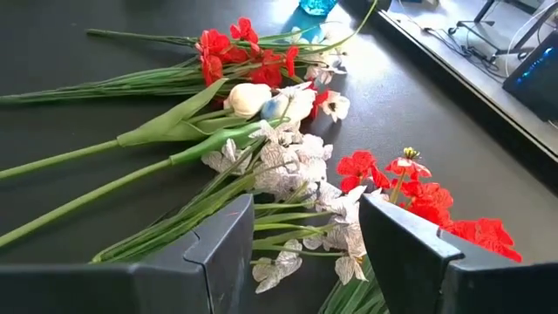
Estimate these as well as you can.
<question>Treated as a south-up map, would the white bloom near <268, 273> lie to the north of the red flower near <242, 33>?</question>
<answer>yes</answer>
<question>If the gripper's shell got scuffed by the red flower near <242, 33>, which side, left or right in the camera's view, would the scuff most likely be on?</question>
<answer>left</answer>
<question>Should someone push the red flower near <242, 33> rightward, as the camera sees it, to bring it within the gripper's reach?</question>
<answer>yes</answer>
<question>In a depth map from this camera where larger values mean farther, would the red flower near <242, 33> have a larger value than the white bloom?</question>
<answer>yes</answer>
